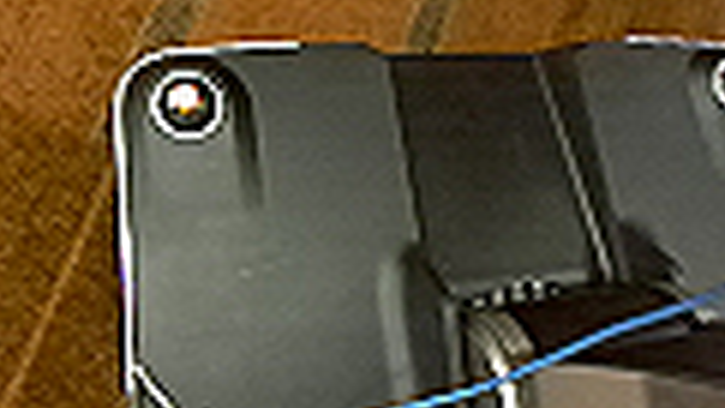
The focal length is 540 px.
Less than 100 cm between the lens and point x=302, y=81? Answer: Yes.
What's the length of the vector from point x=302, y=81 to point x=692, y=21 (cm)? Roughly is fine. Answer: About 84 cm.
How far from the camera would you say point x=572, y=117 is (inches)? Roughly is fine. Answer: About 21 in.
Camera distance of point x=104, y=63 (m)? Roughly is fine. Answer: About 0.70 m.
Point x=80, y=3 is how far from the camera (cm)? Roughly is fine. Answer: About 70 cm.
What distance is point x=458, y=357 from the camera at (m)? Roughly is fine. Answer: About 0.38 m.
